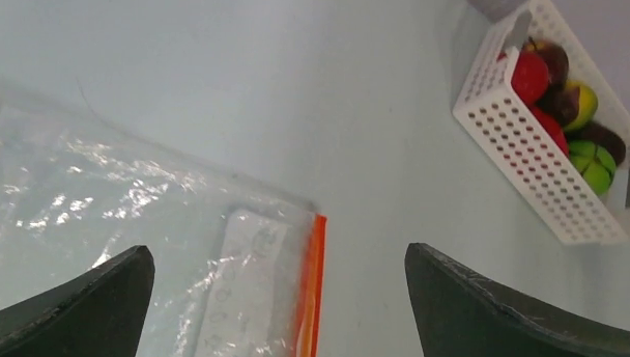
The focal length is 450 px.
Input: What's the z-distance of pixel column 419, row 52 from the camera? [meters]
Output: It's about 0.552 meters away.
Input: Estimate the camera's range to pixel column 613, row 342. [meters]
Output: Looks like 0.073 meters.
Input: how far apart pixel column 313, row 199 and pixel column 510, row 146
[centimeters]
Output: Estimated: 29.2 centimeters.
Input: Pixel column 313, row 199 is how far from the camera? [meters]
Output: I'd estimate 0.403 meters.
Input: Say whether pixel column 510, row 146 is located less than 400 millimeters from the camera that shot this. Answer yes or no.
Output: no
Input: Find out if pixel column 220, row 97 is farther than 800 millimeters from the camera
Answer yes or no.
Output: no
